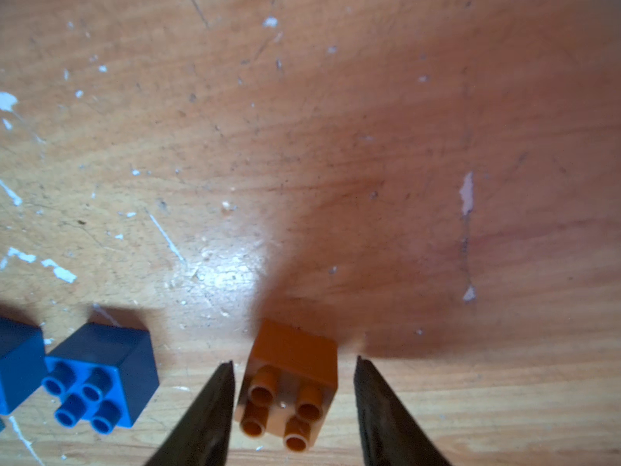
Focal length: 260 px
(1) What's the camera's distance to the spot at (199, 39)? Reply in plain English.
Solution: The distance between the lens and the spot at (199, 39) is 7.5 centimeters.
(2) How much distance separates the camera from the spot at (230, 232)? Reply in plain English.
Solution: The spot at (230, 232) appears at a camera distance of 9.5 centimeters.
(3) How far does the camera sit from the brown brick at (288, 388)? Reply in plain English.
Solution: In this image, the depth of the brown brick at (288, 388) is roughly 8.9 centimeters.
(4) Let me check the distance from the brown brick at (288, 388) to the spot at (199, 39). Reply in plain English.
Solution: The spot at (199, 39) lies at a distance from the brown brick at (288, 388) of about 10.7 centimeters.
